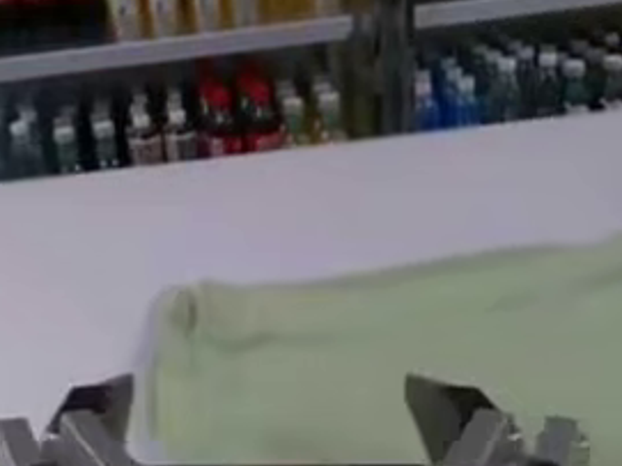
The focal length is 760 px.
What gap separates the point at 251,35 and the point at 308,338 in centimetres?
98.8

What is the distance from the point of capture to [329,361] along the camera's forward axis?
0.391 m

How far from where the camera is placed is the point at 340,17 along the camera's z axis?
134.0 centimetres

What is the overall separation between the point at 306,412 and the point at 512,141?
13.24 inches

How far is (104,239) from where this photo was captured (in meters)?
0.501

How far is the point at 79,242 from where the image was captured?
49.9cm

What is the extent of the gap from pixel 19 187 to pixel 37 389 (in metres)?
0.254

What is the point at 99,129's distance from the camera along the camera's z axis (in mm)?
1348

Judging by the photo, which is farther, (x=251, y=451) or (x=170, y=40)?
(x=170, y=40)

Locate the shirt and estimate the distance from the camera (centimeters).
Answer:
[565, 354], 39.1 centimeters

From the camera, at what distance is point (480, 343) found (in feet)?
1.315

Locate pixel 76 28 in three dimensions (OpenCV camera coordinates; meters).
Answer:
(-0.410, -0.357, 1.273)

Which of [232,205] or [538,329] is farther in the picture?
[232,205]

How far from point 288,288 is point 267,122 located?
3.210ft

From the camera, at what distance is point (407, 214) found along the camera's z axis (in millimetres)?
519

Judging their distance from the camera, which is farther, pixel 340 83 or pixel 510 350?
pixel 340 83

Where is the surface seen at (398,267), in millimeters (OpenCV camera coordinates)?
(51, 20, 462)

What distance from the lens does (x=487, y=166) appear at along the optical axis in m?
0.578
